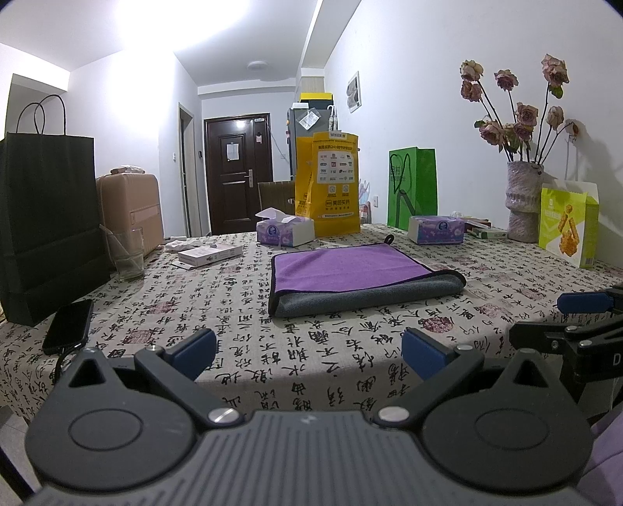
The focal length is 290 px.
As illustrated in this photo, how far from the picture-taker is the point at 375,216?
236.6cm

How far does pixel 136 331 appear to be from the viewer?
1.080 ft

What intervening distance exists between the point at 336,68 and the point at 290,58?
1017 mm

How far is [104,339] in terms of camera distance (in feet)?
0.993

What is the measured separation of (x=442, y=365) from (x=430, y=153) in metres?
0.872

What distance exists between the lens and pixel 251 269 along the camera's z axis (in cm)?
58.3

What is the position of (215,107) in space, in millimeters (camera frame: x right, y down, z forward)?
(-1663, -2680, 4412)

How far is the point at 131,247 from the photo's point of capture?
0.548 meters

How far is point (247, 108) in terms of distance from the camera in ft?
14.810

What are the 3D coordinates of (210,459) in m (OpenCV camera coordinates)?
(-0.019, 0.038, 0.043)

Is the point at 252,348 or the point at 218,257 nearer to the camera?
the point at 252,348

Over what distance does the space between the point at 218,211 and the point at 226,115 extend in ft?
5.670

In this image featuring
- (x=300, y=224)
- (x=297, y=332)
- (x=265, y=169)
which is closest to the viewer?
(x=297, y=332)

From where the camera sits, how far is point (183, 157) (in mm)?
3745

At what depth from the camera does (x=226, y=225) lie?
4.884 m

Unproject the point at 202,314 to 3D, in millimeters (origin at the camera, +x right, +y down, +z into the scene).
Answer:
(-151, 77, 386)

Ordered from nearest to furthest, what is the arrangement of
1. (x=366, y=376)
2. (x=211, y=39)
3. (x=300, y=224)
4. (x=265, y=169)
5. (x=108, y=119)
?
1. (x=366, y=376)
2. (x=300, y=224)
3. (x=108, y=119)
4. (x=211, y=39)
5. (x=265, y=169)

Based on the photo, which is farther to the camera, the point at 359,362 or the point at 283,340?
the point at 283,340

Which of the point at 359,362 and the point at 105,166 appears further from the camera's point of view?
the point at 105,166

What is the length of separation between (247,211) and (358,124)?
9.547 ft

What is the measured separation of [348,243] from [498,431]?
0.729 meters

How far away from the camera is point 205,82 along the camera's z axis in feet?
12.899

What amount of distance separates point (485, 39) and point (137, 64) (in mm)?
3314
